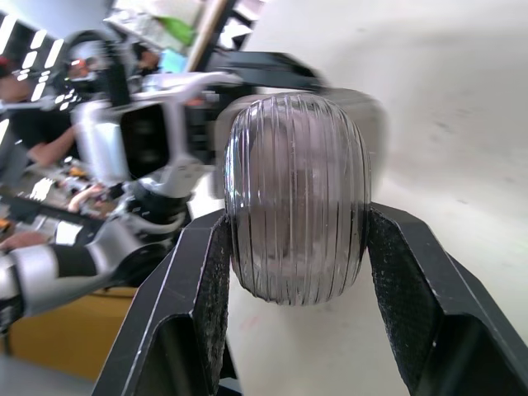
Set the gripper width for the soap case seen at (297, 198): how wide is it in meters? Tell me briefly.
Somewhere near 0.041 meters.

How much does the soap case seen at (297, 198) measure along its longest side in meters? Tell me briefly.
I'd put the soap case seen at (297, 198) at 0.062 meters.

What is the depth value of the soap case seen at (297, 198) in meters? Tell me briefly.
Close to 0.084 meters.

